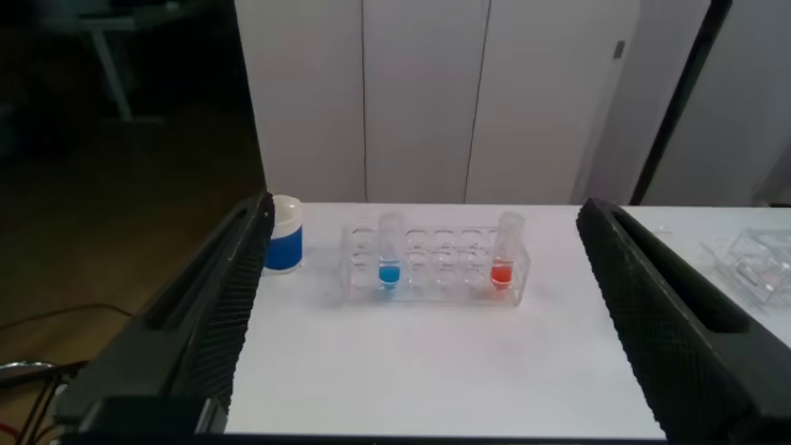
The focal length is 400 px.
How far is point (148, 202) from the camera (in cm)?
216.3
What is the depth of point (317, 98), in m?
1.300
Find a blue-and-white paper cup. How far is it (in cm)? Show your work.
Pixel: (284, 252)
Opposite edges: (281, 272), (291, 196)
Apparent size = sqrt((291 - 281)^2 + (272 - 196)^2) = 77 px
True size ≈ 10.8 cm
Distance from the camera = focal length * true size / apparent size = 400 * 10.8 / 77 = 56.1 cm
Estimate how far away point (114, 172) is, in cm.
242.1
